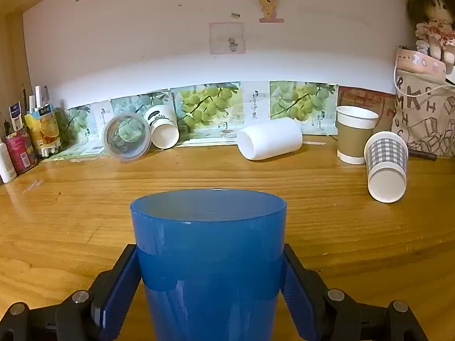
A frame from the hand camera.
(1) Judging by the image, how wide do you think the white cup at (269, 139) is? A rough figure will do. Answer in a sentence.
Solution: The breadth of the white cup at (269, 139) is about 6 cm.
(2) Which is the closer of the two, the checked cup at (386, 166) or the brown paper cup at (356, 133)? Answer in a sentence.
Solution: Comparing how far the checked cup at (386, 166) and the brown paper cup at (356, 133) are from the camera, the nearer is the checked cup.
(3) Where along the depth axis is the white cup at (269, 139), counting from the camera? A rough figure will do. Answer in a sentence.
Solution: From the lens, the white cup at (269, 139) is about 34 cm away.
